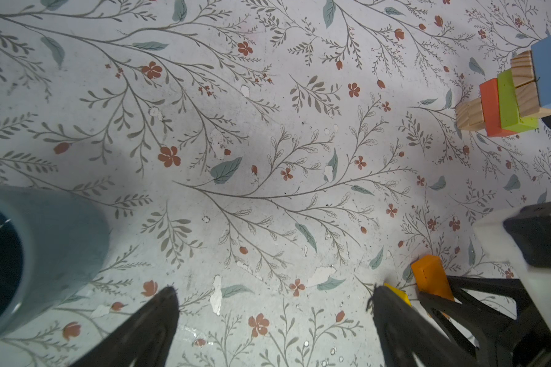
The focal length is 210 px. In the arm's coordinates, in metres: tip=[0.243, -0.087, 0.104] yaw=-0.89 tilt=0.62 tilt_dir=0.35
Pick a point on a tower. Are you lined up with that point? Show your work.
Tower: pixel (524, 90)
Where the gripper would land if lowered vertically: (251, 252)
Offset right in the image ≈ 0.269 m
Offset up in the image ≈ 0.148 m
Image right, in the arm's axes = (cos(yaw), sin(yaw)) = (cos(-0.89), sin(-0.89)) = (0.629, -0.777)
Image up, in the arm's axes = (-sin(yaw), cos(yaw)) = (0.777, 0.629)
Move = offset right × image right + offset up × image up = 0.269 × (0.629, -0.777) + 0.148 × (0.777, 0.629) = (0.284, -0.116) m
Target = tip + move = (0.243, -0.087) + (0.284, -0.116) = (0.527, -0.203) m
Distance to move = √(0.284² + (-0.116)²) = 0.307 m
Lined up (within 0.02 m)? 0.307 ≥ 0.02, so no
